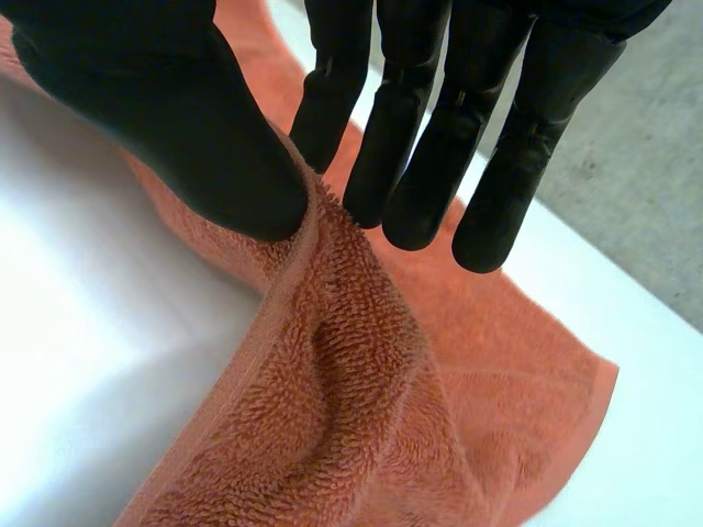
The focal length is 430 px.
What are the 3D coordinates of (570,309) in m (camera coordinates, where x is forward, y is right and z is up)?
(0.486, 0.252, -0.056)

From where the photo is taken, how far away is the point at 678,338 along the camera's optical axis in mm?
515

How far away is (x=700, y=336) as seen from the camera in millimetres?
535

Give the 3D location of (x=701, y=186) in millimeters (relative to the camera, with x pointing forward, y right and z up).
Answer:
(505, 416, 87)

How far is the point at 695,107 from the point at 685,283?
0.698 ft

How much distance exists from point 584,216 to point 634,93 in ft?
0.524

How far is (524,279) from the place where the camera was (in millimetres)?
488

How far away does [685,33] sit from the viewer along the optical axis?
47.6 cm

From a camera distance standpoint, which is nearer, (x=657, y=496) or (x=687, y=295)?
(x=657, y=496)

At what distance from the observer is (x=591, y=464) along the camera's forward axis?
1.156 feet

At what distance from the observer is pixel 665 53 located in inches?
19.32

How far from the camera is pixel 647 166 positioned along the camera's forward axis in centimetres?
53.0

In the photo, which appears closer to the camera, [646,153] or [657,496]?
[657,496]

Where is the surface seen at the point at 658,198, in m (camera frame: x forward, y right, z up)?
(0.533, 0.386, 0.077)

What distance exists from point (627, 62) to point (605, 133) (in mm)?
83

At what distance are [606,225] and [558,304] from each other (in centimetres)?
17.3

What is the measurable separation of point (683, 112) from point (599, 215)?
0.147m

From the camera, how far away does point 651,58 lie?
49.9 centimetres

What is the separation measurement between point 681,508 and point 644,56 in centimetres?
47.3

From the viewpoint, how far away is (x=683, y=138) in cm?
50.2
